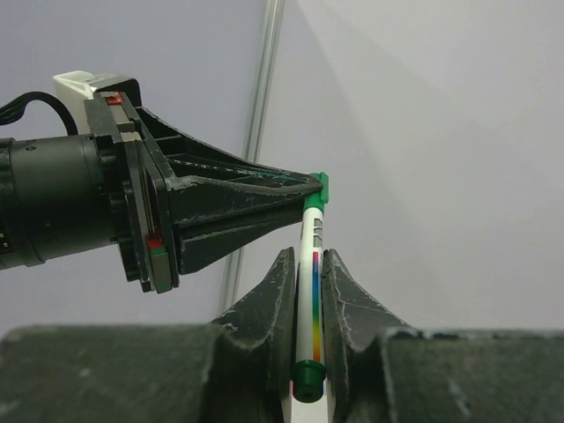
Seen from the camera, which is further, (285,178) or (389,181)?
(389,181)

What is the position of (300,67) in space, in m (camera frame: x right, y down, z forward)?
(0.043, -0.331, 0.874)

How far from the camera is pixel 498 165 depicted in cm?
65.4

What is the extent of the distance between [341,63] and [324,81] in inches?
2.08

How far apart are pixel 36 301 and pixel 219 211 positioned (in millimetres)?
536

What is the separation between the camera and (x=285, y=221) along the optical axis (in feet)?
0.657

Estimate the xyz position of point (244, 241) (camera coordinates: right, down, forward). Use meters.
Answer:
(-0.018, 0.015, 0.195)

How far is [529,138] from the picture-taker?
24.72 inches

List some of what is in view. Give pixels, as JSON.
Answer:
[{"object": "marker", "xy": [311, 300]}]

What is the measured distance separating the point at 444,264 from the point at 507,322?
0.146 metres

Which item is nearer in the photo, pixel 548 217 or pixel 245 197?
pixel 245 197

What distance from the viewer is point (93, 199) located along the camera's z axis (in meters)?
0.177

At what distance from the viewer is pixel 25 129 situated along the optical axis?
0.518 metres

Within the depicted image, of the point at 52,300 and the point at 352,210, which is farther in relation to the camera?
the point at 352,210

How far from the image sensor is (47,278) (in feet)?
1.931

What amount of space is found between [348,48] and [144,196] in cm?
75.8

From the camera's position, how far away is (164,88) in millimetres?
738

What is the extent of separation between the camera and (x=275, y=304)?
9.1 cm
